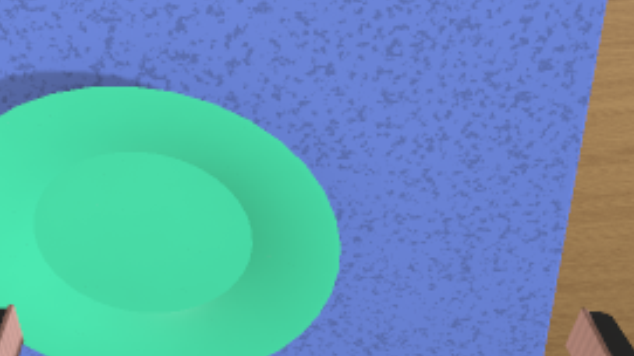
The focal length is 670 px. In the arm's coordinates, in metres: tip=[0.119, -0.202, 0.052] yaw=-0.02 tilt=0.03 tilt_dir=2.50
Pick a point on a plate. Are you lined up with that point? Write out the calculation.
Plate: at (139, 233)
Going straight down, the gripper lands at: (279, 12)
Gap right in the picture ≈ -0.058 m
Gap up in the picture ≈ -0.104 m
Picture right, in the arm's axes = (cos(yaw), sin(yaw)) = (cos(-0.02), sin(-0.02)) = (1.000, -0.020)
Picture up, in the arm's axes = (-sin(yaw), cos(yaw)) = (0.020, 1.000)
Move = gap right × picture right + gap up × picture up = -0.058 × (1.000, -0.020) + (-0.104) × (0.020, 1.000) = (-0.060, -0.103) m
Target = tip + move = (0.119, -0.202) + (-0.060, -0.103) = (0.059, -0.305) m
Distance to move = √((-0.060)² + (-0.103)²) = 0.119 m
Lined up (within 0.02 m)? 0.119 ≥ 0.02, so no
